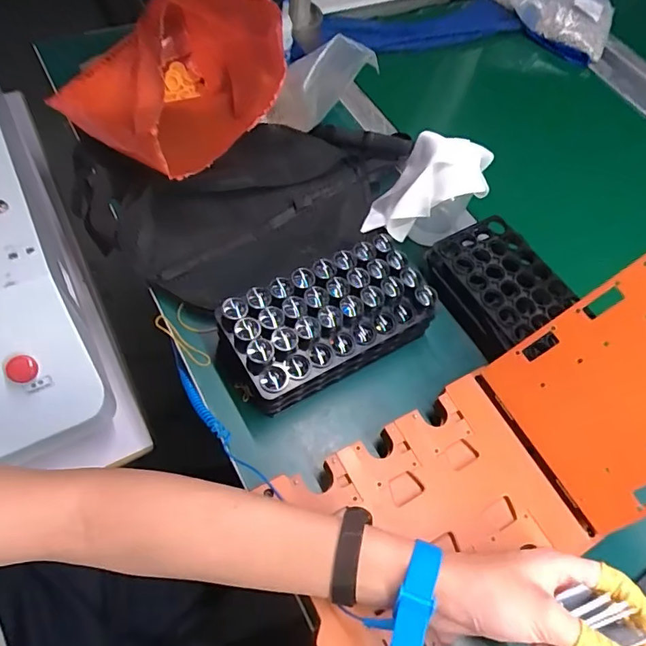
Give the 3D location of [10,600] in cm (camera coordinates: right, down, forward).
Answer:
(-32.2, 28.6, 49.6)

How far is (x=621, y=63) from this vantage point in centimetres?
78.1

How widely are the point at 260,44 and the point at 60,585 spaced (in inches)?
25.77

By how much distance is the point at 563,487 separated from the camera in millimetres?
402

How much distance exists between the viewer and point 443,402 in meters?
0.44

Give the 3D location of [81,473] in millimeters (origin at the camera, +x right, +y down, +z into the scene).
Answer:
(-170, 106, 340)

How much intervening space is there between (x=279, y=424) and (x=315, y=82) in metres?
0.38

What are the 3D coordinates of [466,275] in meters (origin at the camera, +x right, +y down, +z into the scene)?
(0.151, -0.050, 0.508)

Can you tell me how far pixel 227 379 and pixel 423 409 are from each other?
195mm

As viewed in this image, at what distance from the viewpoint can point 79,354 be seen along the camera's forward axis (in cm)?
53.1

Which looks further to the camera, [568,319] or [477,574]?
[568,319]

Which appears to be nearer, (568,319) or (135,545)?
(135,545)

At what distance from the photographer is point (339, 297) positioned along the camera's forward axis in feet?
1.46

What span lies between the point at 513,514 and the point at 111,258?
3.310ft

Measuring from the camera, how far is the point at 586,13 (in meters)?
0.80

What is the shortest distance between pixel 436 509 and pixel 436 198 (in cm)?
29.7

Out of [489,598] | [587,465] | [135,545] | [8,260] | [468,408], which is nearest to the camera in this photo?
[489,598]

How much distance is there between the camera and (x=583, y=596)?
0.32m

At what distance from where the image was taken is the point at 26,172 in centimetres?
81.4

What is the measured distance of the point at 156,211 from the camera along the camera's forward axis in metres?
0.51

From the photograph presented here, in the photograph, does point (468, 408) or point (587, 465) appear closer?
point (587, 465)

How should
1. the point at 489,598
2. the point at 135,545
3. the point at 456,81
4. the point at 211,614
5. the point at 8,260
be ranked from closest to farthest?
the point at 489,598 < the point at 135,545 < the point at 8,260 < the point at 211,614 < the point at 456,81

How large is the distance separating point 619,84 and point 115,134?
2.584ft
